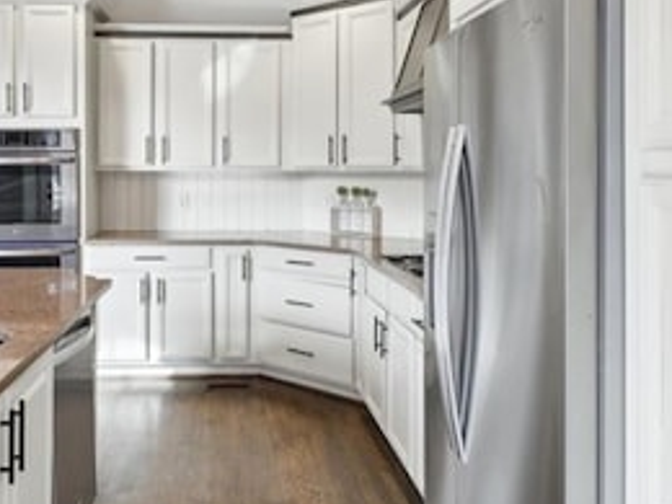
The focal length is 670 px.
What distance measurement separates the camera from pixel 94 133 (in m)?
4.13

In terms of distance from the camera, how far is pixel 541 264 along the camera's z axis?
1.42 metres

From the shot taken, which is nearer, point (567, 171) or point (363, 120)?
point (567, 171)

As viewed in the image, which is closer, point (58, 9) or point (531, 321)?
point (531, 321)

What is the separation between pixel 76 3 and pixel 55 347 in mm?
2708

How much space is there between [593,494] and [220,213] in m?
3.55

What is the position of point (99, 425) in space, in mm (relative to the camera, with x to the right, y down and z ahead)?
(-1232, 875, 3395)

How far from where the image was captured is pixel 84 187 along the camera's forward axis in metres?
3.89

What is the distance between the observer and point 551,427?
1.43 meters

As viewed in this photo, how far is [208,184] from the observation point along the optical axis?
460 centimetres

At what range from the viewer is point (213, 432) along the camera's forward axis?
3.40 meters

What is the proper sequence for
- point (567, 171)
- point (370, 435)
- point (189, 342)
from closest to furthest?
point (567, 171) < point (370, 435) < point (189, 342)

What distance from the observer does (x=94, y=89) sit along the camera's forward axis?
13.4 feet

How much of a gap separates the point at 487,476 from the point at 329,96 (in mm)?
2876

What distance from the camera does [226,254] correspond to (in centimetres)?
410

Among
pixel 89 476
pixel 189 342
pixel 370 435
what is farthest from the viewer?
pixel 189 342

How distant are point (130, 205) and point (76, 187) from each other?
74 cm

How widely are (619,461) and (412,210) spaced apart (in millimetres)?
2884

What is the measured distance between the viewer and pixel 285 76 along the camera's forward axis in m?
4.29

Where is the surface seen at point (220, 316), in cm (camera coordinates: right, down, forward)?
(-74, 38, 413)

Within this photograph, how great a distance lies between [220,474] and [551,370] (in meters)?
1.93

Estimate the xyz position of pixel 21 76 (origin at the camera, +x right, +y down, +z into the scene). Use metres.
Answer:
(-1.92, -1.07, 3.73)

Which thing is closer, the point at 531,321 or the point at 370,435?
the point at 531,321
